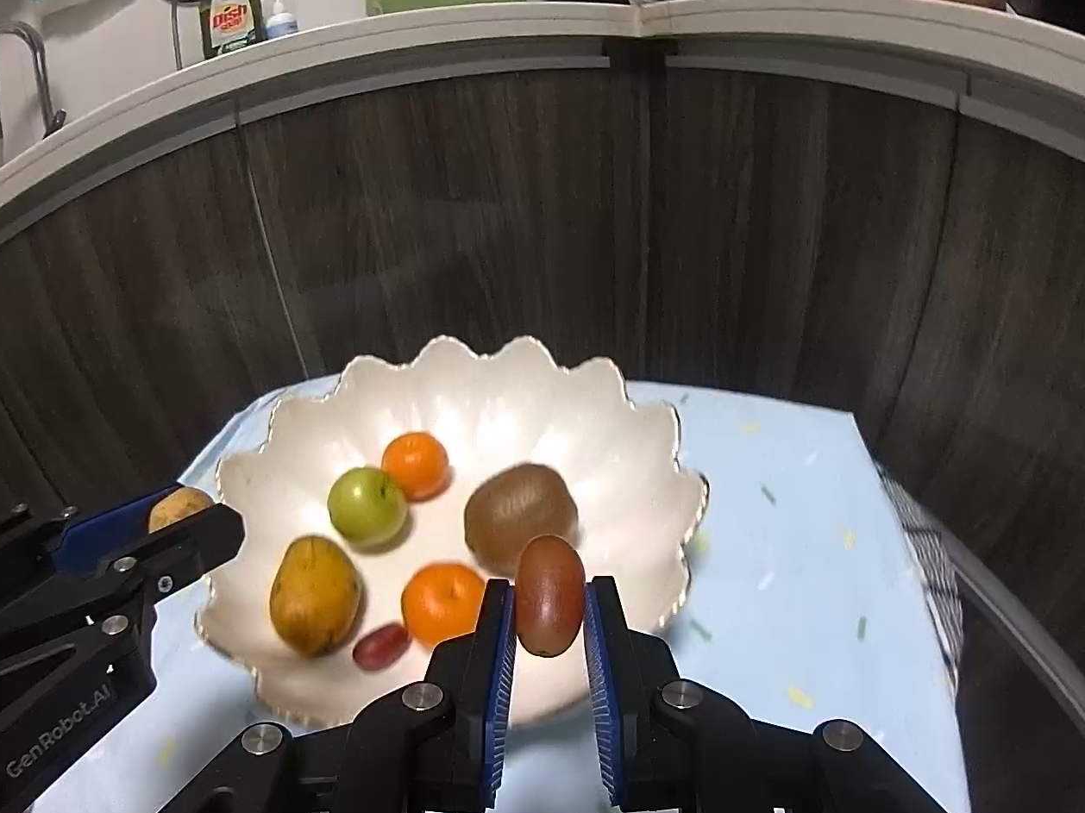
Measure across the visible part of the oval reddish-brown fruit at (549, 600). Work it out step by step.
Real span ≈ 2.9 cm
Opposite edges: (549, 535), (549, 658)
Span in pixels = 658 - 535 = 123 px
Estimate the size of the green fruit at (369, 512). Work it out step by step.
Real span ≈ 4.9 cm
Opposite edges: (340, 476), (393, 540)
Span in pixels = √((393 - 340)² + (540 - 476)²) = 83 px
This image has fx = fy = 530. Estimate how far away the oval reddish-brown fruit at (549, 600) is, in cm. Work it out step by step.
Distance from the camera = focal length · real span / span in pixels = 530 · 2.9 / 123 = 12.5 cm
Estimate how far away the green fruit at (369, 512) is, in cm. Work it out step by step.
Distance from the camera = focal length · real span / span in pixels = 530 · 4.9 / 83 = 31.3 cm
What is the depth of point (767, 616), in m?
0.263
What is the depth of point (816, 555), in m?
0.289
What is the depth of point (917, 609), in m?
0.242
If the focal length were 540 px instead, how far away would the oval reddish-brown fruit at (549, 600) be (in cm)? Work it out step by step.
Distance from the camera = focal length · real span / span in pixels = 540 · 2.9 / 123 = 12.7 cm
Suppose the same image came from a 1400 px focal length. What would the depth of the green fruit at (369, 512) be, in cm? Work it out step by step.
Distance from the camera = focal length · real span / span in pixels = 1400 · 4.9 / 83 = 82.7 cm
